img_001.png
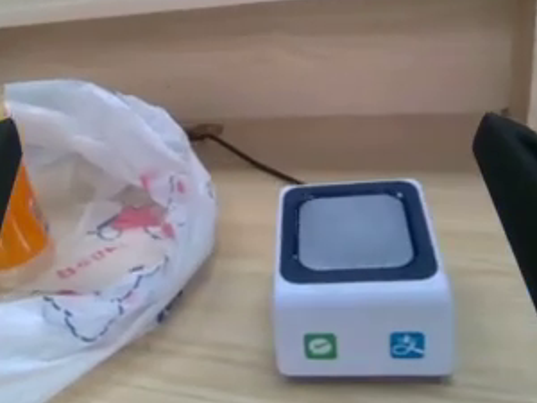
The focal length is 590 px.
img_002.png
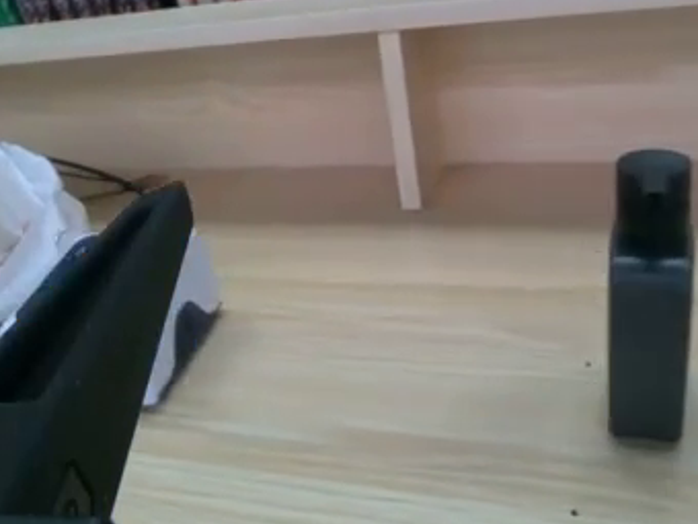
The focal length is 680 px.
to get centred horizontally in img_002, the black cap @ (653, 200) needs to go left.
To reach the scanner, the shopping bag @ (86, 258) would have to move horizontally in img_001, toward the right.
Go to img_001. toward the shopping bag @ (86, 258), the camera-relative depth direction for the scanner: farther
